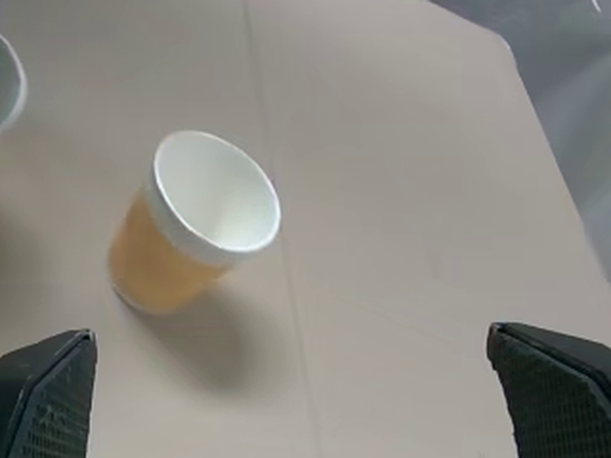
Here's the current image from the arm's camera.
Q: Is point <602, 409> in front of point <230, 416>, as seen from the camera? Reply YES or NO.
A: YES
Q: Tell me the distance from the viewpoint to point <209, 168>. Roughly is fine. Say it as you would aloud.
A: thirty-nine centimetres
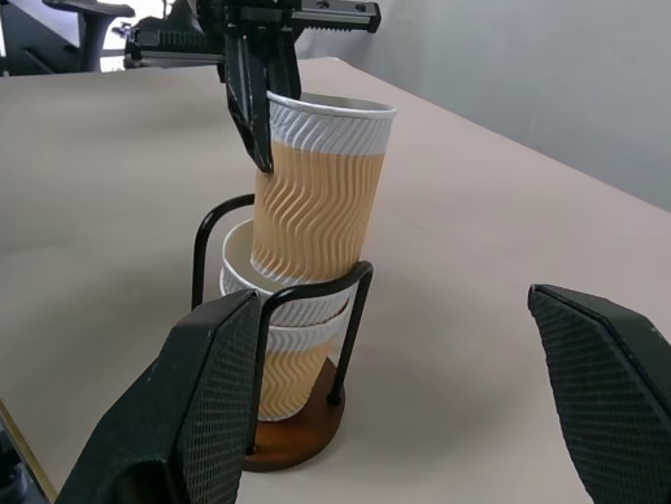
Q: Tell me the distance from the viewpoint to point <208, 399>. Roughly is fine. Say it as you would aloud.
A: seven centimetres
